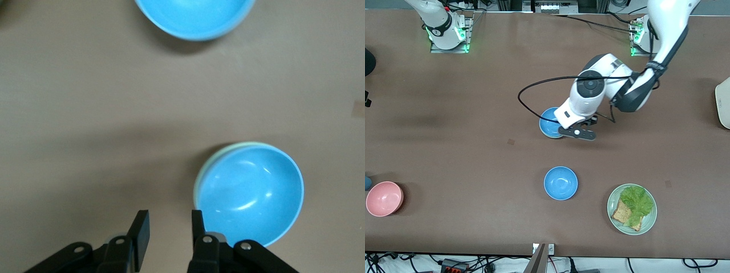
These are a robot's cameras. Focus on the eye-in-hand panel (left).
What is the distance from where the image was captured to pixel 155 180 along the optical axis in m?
0.326

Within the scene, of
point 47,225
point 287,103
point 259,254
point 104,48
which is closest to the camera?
point 259,254

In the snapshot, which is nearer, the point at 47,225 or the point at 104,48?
the point at 104,48

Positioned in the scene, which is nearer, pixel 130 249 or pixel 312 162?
pixel 130 249

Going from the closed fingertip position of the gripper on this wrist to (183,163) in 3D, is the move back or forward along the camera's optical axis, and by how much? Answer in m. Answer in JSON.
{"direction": "forward", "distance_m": 0.158}

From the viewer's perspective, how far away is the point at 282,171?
0.971ft

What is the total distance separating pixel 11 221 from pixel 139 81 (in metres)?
0.287

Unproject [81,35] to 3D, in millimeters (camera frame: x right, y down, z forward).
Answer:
(-132, -133, 282)

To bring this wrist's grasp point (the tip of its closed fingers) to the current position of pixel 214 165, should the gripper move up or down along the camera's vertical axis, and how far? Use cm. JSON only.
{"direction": "up", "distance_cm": 2.8}

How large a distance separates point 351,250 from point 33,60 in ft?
1.830

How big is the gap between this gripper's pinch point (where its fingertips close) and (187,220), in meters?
0.188

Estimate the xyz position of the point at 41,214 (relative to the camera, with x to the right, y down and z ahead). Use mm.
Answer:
(-215, 114, 330)

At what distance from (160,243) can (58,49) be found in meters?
0.314

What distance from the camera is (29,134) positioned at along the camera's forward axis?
1.002ft

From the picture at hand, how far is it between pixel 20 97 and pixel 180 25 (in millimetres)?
232

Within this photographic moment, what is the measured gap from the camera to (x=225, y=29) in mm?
255

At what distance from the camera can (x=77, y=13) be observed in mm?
277

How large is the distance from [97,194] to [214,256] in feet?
0.885

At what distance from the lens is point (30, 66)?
11.31 inches

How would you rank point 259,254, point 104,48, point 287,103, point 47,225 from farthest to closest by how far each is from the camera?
point 47,225 → point 287,103 → point 104,48 → point 259,254

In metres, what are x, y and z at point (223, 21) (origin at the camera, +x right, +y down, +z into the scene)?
(0.047, -0.140, 0.263)

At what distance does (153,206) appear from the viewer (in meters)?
0.334

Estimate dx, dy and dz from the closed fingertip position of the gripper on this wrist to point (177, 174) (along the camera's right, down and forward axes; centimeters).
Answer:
(0.0, -1.0, 16.1)

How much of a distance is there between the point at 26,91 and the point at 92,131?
9.9cm

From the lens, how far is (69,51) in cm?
28.6

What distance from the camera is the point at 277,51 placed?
0.295 meters
